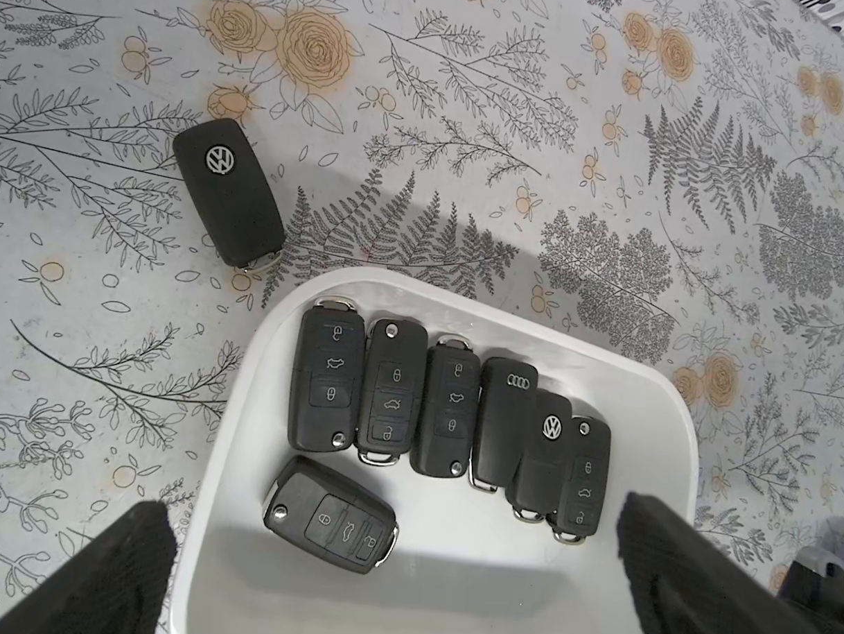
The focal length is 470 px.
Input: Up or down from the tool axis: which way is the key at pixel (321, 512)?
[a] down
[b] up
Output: [a]
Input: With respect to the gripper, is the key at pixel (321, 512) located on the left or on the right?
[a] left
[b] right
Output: [a]
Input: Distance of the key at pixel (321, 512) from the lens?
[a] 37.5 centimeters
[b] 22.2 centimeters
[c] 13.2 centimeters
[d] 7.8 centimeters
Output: [b]
